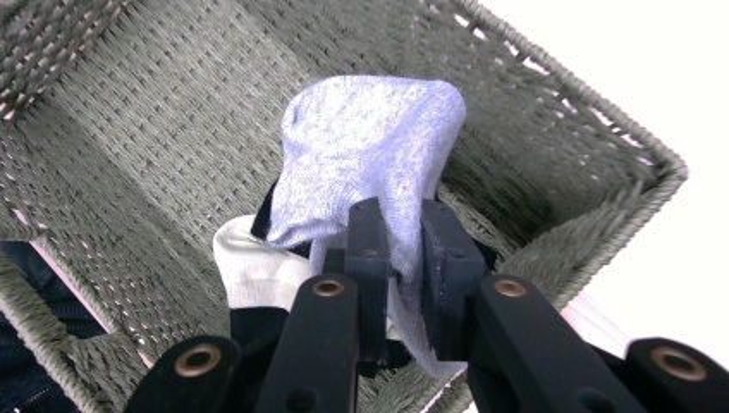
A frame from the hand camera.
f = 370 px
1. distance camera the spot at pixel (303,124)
15.2 cm from the camera.
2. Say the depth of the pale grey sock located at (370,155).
Looks like 13.4 cm.
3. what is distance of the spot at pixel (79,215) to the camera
The spot at pixel (79,215) sits about 28.5 cm away.
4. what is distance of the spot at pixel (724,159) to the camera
Roughly 25.8 cm.
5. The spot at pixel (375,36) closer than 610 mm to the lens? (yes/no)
Yes
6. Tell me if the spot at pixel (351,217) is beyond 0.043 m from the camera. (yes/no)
Yes
